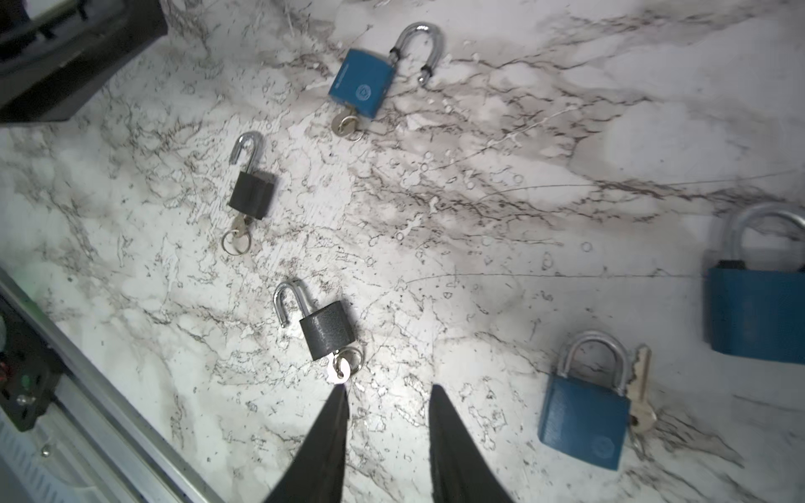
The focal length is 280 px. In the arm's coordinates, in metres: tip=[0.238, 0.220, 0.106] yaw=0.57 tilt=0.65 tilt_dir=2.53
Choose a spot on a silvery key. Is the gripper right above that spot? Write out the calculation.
Silvery key: pixel (343, 124)
Where the gripper would land: (426, 343)
Error right in the image ≈ -0.056 m
Error up in the image ≈ 0.143 m
Image right, in the arm's axes = (cos(yaw), sin(yaw)) = (cos(0.57), sin(0.57)) = (0.842, 0.540)
Image up, in the arm's axes = (-sin(yaw), cos(yaw)) = (-0.540, 0.842)
Move = error right * image right + error up * image up = -0.056 * (0.842, 0.540) + 0.143 * (-0.540, 0.842) = (-0.124, 0.090) m
New position = tip + move = (0.238, 0.220) + (-0.124, 0.090) = (0.114, 0.310) m
Distance to move = sqrt((-0.124)^2 + 0.090^2) = 0.153 m
Lined up (within 0.02 m)? 0.153 >= 0.02, so no
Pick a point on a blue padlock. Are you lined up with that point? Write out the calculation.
Blue padlock: pixel (361, 83)
Where the gripper would land: (426, 343)
Error right in the image ≈ -0.039 m
Error up in the image ≈ 0.164 m
Image right, in the arm's axes = (cos(yaw), sin(yaw)) = (cos(0.57), sin(0.57)) = (0.842, 0.540)
Image up, in the arm's axes = (-sin(yaw), cos(yaw)) = (-0.540, 0.842)
Move = error right * image right + error up * image up = -0.039 * (0.842, 0.540) + 0.164 * (-0.540, 0.842) = (-0.121, 0.117) m
New position = tip + move = (0.238, 0.220) + (-0.121, 0.117) = (0.117, 0.337) m
Distance to move = sqrt((-0.121)^2 + 0.117^2) = 0.168 m
Lined up (within 0.02 m)? 0.168 >= 0.02, so no
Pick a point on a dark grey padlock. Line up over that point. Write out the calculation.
Dark grey padlock: pixel (327, 330)
Where the gripper would land: (426, 343)
Error right in the image ≈ -0.065 m
Error up in the image ≈ 0.007 m
Image right, in the arm's axes = (cos(yaw), sin(yaw)) = (cos(0.57), sin(0.57)) = (0.842, 0.540)
Image up, in the arm's axes = (-sin(yaw), cos(yaw)) = (-0.540, 0.842)
Move = error right * image right + error up * image up = -0.065 * (0.842, 0.540) + 0.007 * (-0.540, 0.842) = (-0.059, -0.029) m
New position = tip + move = (0.238, 0.220) + (-0.059, -0.029) = (0.179, 0.191) m
Distance to move = sqrt((-0.059)^2 + (-0.029)^2) = 0.066 m
Lined up to begin with (within 0.02 m)? 0.066 >= 0.02, so no
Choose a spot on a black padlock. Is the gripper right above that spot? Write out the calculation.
Black padlock: pixel (251, 192)
Where the gripper would land: (426, 343)
Error right in the image ≈ -0.129 m
Error up in the image ≈ 0.101 m
Image right, in the arm's axes = (cos(yaw), sin(yaw)) = (cos(0.57), sin(0.57)) = (0.842, 0.540)
Image up, in the arm's axes = (-sin(yaw), cos(yaw)) = (-0.540, 0.842)
Move = error right * image right + error up * image up = -0.129 * (0.842, 0.540) + 0.101 * (-0.540, 0.842) = (-0.163, 0.015) m
New position = tip + move = (0.238, 0.220) + (-0.163, 0.015) = (0.075, 0.235) m
Distance to move = sqrt((-0.163)^2 + 0.015^2) = 0.164 m
Lined up (within 0.02 m)? 0.164 >= 0.02, so no
